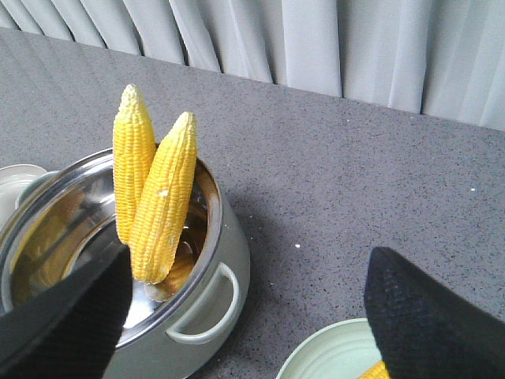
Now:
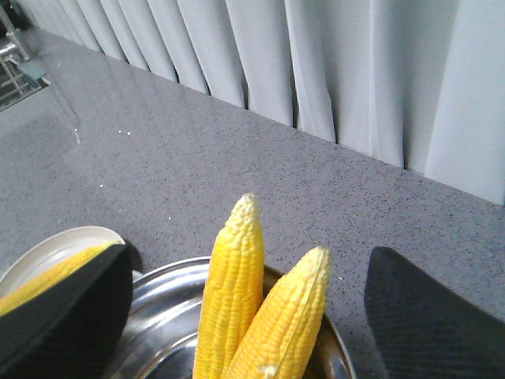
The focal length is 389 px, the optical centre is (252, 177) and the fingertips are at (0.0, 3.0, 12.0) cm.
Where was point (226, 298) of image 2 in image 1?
[128, 159]
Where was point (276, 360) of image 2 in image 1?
[167, 185]
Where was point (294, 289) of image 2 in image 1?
[173, 139]
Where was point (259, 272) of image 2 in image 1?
[150, 140]
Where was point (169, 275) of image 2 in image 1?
[88, 165]
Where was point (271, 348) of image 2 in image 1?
[163, 179]
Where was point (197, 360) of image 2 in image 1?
[117, 212]
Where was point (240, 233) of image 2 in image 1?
[129, 111]
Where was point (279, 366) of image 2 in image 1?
[170, 189]
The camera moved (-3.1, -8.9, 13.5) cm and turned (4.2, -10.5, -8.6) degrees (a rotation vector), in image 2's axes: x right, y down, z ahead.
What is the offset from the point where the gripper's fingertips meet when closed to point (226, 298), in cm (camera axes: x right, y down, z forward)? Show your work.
Match in image 1: (128, 159)
Lens distortion: small
With the camera's turn undone = (128, 159) rotated by (-4.2, 10.5, 8.6) degrees = (205, 175)
Parallax in y = 175 - 298 = -123 px
Pixels from centre = 175 - 177 = -2 px
Depth = (focal length · move down - pixels from centre · move ahead) / parallax = (389 · (-8.9) - (-2) · 13.5) / (-123) = (-3462.1 - (-27)) / (-123) = -3435.1 / (-123) = 27.9 cm
Right of the camera = (x - centre x) · depth / focal length = (226 - 252) · 27.9 / 389 = -1.9 cm
Down from the camera = (y - centre y) · depth / focal length = (298 - 177) · 27.9 / 389 = 8.7 cm
From the fingertips = (right, down, depth) - fingertips = (-1.9, 8.7, 27.9) - (0.0, 3.0, 12.0) = (-1.9, 5.7, 15.9) cm
Between the fingers? no
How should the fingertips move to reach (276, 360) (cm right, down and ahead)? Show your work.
Match in image 1: (167, 185)
Lens distortion: small
With the camera's turn undone = (167, 185) rotated by (-4.2, 10.5, 8.6) degrees = (237, 206)
Parallax in y = 206 - 360 = -154 px
Pixels from centre = 206 - 177 = 29 px
Depth = (focal length · move down - pixels from centre · move ahead) / parallax = (389 · (-8.9) - 29 · 13.5) / (-154) = (-3462.1 - 391.5) / (-154) = -3853.6 / (-154) = 25.0 cm
Right of the camera = (x - centre x) · depth / focal length = (276 - 252) · 25.0 / 389 = 1.5 cm
Down from the camera = (y - centre y) · depth / focal length = (360 - 177) · 25.0 / 389 = 11.8 cm
From the fingertips = (right, down, depth) - fingertips = (1.5, 11.8, 25.0) - (0.0, 3.0, 12.0) = (1.5, 8.8, 13.0) cm
Between the fingers? no
